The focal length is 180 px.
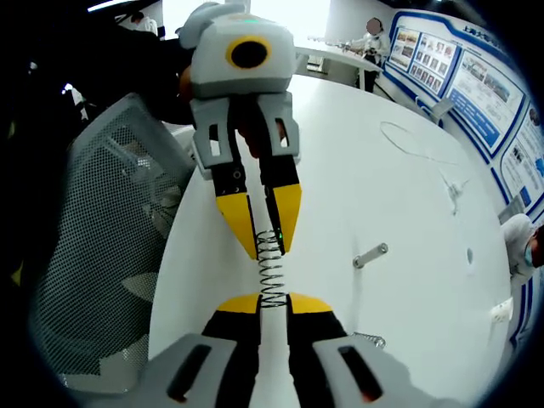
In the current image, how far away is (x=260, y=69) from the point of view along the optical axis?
0.095 m

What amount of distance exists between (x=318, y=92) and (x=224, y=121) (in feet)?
1.654

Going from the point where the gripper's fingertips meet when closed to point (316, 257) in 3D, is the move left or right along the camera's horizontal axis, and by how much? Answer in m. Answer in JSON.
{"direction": "right", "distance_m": 0.046}

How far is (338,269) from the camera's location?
20.3cm

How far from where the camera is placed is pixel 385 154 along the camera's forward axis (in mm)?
334

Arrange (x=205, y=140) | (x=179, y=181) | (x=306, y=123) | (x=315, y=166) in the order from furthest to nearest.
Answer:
(x=306, y=123) > (x=315, y=166) > (x=179, y=181) > (x=205, y=140)

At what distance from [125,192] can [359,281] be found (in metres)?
0.318

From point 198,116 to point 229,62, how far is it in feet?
0.158

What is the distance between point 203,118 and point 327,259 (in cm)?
19.9

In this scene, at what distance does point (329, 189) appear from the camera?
264mm

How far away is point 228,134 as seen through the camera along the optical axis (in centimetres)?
11.7

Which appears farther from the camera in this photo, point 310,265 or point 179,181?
point 179,181

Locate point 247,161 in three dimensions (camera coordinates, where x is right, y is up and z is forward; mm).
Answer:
(-45, 80, 283)

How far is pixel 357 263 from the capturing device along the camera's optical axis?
0.201 metres

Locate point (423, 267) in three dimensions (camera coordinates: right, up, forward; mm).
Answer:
(240, -92, 205)

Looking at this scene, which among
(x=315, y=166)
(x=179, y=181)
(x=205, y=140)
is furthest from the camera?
(x=315, y=166)

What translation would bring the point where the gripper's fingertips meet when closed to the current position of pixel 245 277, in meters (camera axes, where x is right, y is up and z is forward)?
(-0.038, -0.015, 0.066)

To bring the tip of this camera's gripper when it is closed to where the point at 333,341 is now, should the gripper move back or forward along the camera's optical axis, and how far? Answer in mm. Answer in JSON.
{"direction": "back", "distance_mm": 72}

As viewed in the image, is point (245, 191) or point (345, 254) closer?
point (245, 191)

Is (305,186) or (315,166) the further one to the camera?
(315,166)

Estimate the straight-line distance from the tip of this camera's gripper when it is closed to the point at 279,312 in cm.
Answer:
6.9

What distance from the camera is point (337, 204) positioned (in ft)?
0.825

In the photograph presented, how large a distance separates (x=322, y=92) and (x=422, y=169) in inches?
15.08

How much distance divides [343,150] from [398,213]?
159 mm

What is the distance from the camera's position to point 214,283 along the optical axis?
0.185m

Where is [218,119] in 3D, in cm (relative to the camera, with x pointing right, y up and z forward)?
(-4.2, 6.7, 11.6)

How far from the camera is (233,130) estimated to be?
0.126m
